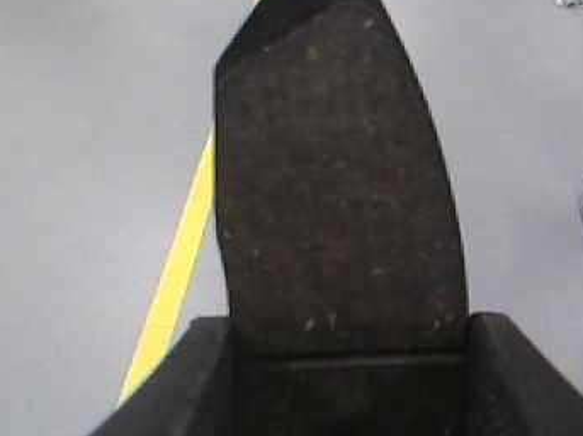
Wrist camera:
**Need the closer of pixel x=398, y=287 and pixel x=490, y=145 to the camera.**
Pixel x=398, y=287

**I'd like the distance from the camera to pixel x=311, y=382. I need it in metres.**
0.12 metres

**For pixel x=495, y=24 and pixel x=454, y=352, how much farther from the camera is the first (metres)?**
2.31 metres

